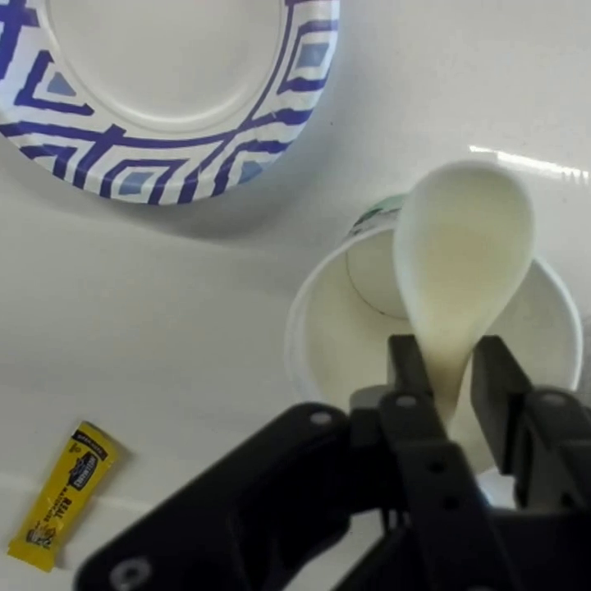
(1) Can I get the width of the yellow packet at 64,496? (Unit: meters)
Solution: 0.026
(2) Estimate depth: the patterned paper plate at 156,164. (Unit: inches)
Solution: 9.7
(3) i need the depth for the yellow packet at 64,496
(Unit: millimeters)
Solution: 337
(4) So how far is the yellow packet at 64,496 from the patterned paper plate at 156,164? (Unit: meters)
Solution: 0.204
